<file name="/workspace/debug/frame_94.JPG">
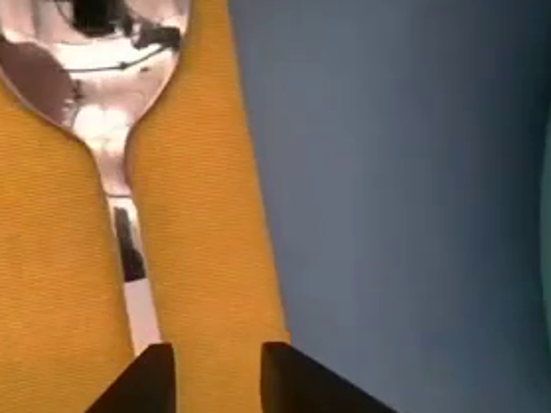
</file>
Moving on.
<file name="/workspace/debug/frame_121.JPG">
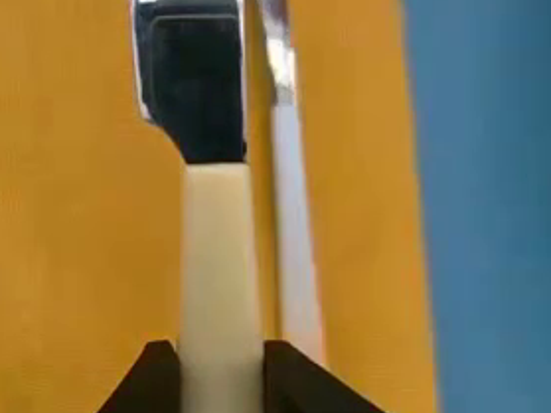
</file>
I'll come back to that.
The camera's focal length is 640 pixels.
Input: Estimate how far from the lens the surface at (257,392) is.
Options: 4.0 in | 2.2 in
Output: 4.0 in
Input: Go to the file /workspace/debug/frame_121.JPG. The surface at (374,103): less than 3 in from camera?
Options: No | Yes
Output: No
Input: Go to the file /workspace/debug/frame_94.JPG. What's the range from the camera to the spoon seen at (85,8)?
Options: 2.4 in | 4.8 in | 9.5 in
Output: 4.8 in
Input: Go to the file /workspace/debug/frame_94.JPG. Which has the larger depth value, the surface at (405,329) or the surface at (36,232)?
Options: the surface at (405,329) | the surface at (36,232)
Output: the surface at (405,329)
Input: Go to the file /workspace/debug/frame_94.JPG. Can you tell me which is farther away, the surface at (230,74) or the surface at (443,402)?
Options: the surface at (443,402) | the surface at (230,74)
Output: the surface at (443,402)
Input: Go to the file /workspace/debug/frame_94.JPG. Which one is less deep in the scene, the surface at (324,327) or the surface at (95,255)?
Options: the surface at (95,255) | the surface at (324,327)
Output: the surface at (95,255)
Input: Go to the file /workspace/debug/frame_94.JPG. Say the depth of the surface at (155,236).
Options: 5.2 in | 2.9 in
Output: 5.2 in
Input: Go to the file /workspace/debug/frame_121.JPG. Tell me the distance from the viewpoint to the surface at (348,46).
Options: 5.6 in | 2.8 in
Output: 5.6 in
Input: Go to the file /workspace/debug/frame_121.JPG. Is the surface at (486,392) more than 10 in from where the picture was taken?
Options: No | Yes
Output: No
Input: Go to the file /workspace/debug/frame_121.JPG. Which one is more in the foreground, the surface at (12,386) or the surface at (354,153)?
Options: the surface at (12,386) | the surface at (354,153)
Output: the surface at (12,386)
